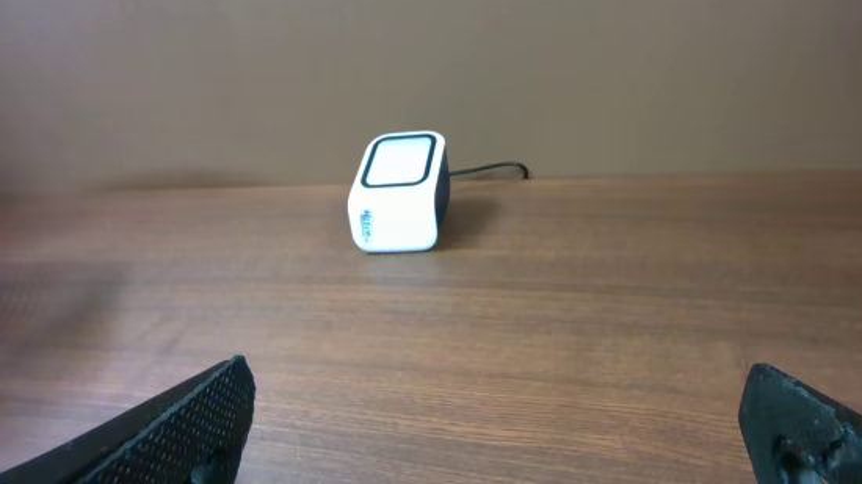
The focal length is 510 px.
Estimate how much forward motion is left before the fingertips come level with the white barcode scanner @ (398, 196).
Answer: 15.0 inches
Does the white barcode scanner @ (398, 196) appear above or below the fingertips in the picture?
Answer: Above
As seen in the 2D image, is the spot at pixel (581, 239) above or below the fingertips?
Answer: Above
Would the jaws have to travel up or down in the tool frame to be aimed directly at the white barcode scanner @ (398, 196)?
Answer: Down
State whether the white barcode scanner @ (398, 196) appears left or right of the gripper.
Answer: Left
